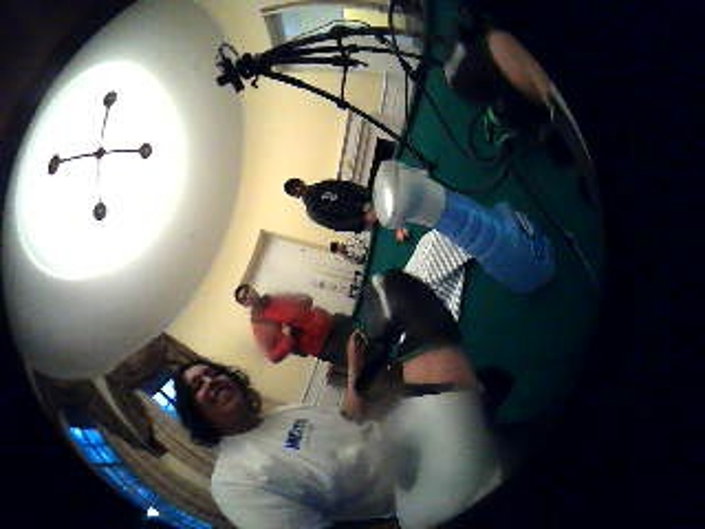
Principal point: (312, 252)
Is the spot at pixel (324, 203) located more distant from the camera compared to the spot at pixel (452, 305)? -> yep
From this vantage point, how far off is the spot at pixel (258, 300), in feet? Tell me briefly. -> Somewhere near 4.8 ft.
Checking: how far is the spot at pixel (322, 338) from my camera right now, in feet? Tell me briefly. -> Somewhere near 4.0 ft.
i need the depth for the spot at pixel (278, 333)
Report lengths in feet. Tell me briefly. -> Somewhere near 4.2 ft.
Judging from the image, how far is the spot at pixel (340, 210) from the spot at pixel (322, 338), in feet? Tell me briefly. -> roughly 3.9 ft
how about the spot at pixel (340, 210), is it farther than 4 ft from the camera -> yep
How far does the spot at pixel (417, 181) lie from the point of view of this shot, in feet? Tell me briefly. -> Roughly 0.3 ft from the viewpoint.
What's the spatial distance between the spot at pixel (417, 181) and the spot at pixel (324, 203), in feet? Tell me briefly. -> About 5.4 ft.
